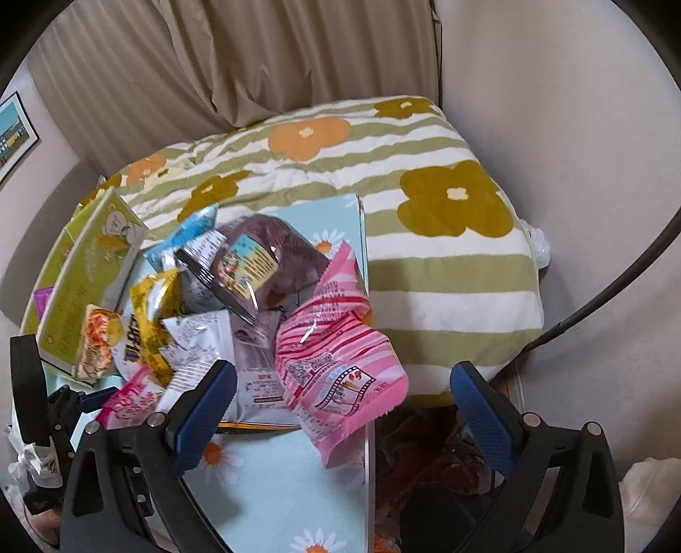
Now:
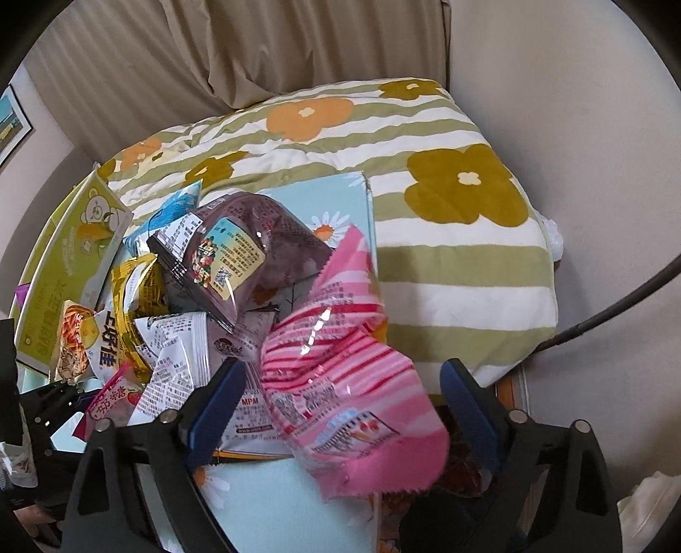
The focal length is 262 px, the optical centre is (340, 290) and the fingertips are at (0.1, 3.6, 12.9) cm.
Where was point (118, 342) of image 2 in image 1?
[141, 342]
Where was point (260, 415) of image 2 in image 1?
[272, 388]
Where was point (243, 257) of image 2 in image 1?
[261, 265]
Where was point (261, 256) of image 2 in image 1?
[275, 265]
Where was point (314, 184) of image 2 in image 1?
[315, 205]
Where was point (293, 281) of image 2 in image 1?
[298, 287]
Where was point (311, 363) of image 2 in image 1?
[315, 338]
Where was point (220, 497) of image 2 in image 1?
[234, 474]
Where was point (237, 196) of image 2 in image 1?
[253, 218]
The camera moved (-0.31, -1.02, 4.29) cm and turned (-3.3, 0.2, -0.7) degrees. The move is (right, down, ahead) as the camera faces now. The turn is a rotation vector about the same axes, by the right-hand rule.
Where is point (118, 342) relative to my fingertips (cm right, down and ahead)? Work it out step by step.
In image 1: (141, 342)
Lens distortion: too large to triangulate
Depth by eye ≈ 15.1 cm
Right of the camera ≈ -18.0 cm
Down from the camera ≈ 4.2 cm
From the fingertips = (right, down, depth) - fingertips = (-18.0, 4.2, 15.1) - (0.1, 3.6, 12.9) = (-18.1, 0.6, 2.2) cm
If I closed now, would that point be between the fingertips? no
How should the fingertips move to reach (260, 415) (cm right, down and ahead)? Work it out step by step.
In image 1: (272, 388)
Lens distortion: too large to triangulate
Depth by eye ≈ 13.0 cm
Right of the camera ≈ -4.5 cm
Down from the camera ≈ 7.0 cm
From the fingertips = (right, down, depth) - fingertips = (-4.5, 7.0, 13.0) - (0.1, 3.6, 12.9) = (-4.6, 3.4, 0.1) cm
If I closed now, would that point be between the fingertips? no
